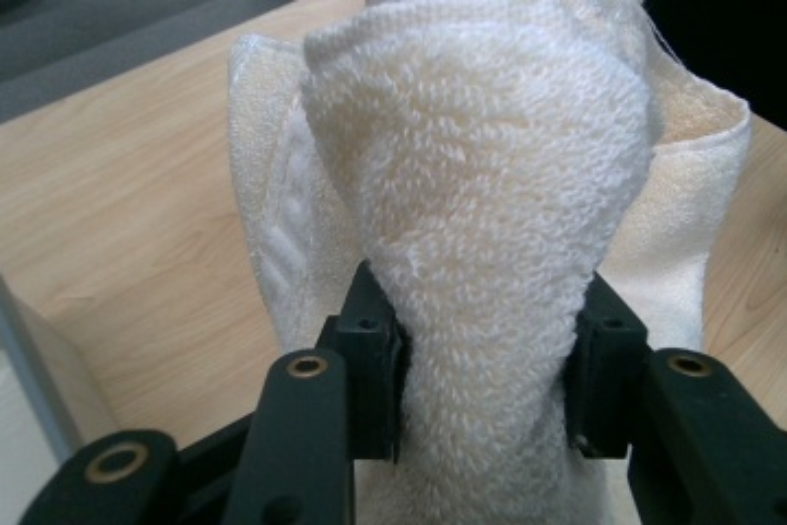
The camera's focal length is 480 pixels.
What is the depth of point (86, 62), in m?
1.23
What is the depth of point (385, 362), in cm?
7.7
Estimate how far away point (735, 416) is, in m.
0.06
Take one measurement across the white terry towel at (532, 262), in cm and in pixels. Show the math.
Real size ≈ 15.4 cm
Edges: (254, 262), (702, 262)
Size in pixels = 702 - 254 = 448 px
